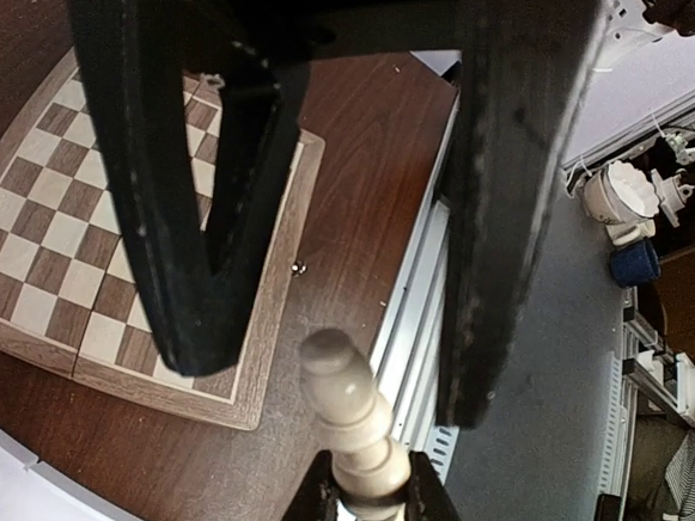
**Question:** what depth is the surface at (354, 57) at
(Unit: cm) Answer in JSON.
**Answer:** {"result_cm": 51.4}

**Question:** how far away is the surface at (534, 369) from the camera in this shot
(Unit: cm) Answer in JSON.
**Answer:** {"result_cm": 47.5}

**Question:** Please identify which of the surface at (369, 510) and the surface at (566, 228) is nearest the camera. Answer in JSON.
**Answer:** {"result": "surface at (369, 510)"}

**Question:** how much further is the surface at (573, 369) than the surface at (372, 455) from the cam
(Unit: cm) Answer in JSON.
**Answer:** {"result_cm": 45.2}

**Question:** What's the as-the-crow-flies distance from the surface at (207, 48) to the surface at (573, 369)? (Unit: cm) Answer in JSON.
**Answer:** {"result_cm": 61.3}

